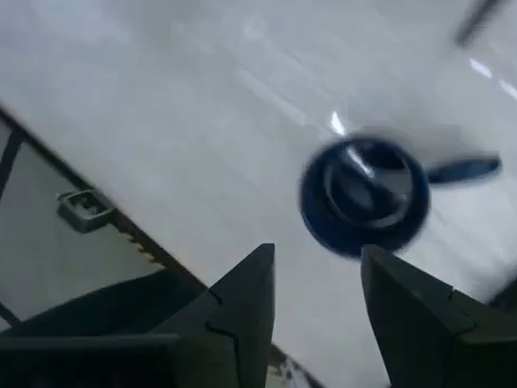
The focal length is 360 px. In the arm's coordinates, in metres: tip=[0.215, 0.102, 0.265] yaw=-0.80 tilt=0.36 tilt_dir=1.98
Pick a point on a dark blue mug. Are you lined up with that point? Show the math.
Dark blue mug: pixel (365, 189)
Where the gripper would land: (390, 167)
Error right in the picture ≈ -0.019 m
Error up in the picture ≈ -0.019 m
Picture right, in the arm's axes = (cos(yaw), sin(yaw)) = (cos(-0.80), sin(-0.80)) = (0.697, -0.717)
Picture up, in the arm's axes = (-sin(yaw), cos(yaw)) = (0.717, 0.697)
Move = error right × picture right + error up × picture up = -0.019 × (0.697, -0.717) + (-0.019) × (0.717, 0.697) = (-0.027, 0.000) m
Target = tip + move = (0.215, 0.102) + (-0.027, 0.000) = (0.188, 0.102) m
Distance to move = √((-0.027)² + 0.000²) = 0.027 m
Lined up (within 0.02 m)? 0.027 ≥ 0.02, so no
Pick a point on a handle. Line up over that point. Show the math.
Handle: pixel (467, 169)
Where the gripper would land: (390, 167)
Error right in the picture ≈ 0.062 m
Error up in the picture ≈ -0.001 m
Picture right, in the arm's axes = (cos(yaw), sin(yaw)) = (cos(-0.80), sin(-0.80)) = (0.697, -0.717)
Picture up, in the arm's axes = (-sin(yaw), cos(yaw)) = (0.717, 0.697)
Move = error right × picture right + error up × picture up = 0.062 × (0.697, -0.717) + (-0.001) × (0.717, 0.697) = (0.042, -0.045) m
Target = tip + move = (0.215, 0.102) + (0.042, -0.045) = (0.257, 0.057) m
Distance to move = √(0.042² + (-0.045)²) = 0.062 m
Lined up to begin with (within 0.02 m)? 0.062 ≥ 0.02, so no
